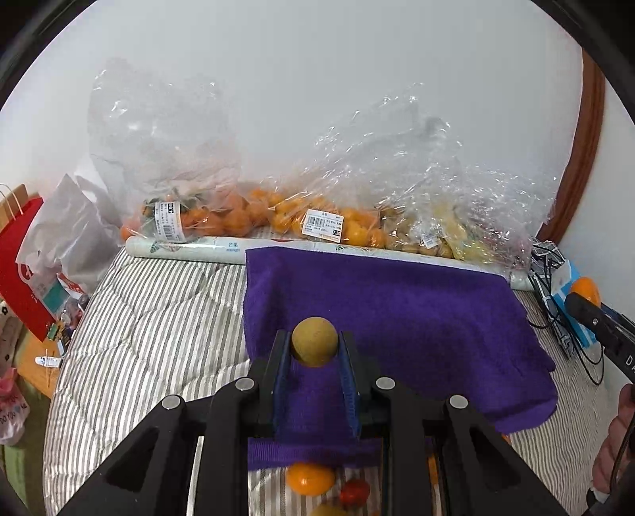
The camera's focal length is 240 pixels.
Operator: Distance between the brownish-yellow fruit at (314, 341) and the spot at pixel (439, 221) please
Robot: Approx. 11.6 inches
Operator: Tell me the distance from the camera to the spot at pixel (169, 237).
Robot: Approx. 10.3 inches
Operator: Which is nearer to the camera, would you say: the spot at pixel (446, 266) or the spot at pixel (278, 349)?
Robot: The spot at pixel (278, 349)
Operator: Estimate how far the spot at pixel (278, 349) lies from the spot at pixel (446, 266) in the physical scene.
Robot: Approx. 10.5 inches
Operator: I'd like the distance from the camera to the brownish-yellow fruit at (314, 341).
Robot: Approx. 4.4 inches
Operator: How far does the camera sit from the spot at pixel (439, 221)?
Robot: Approx. 12.4 inches
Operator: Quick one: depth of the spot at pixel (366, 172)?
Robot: Approx. 12.8 inches
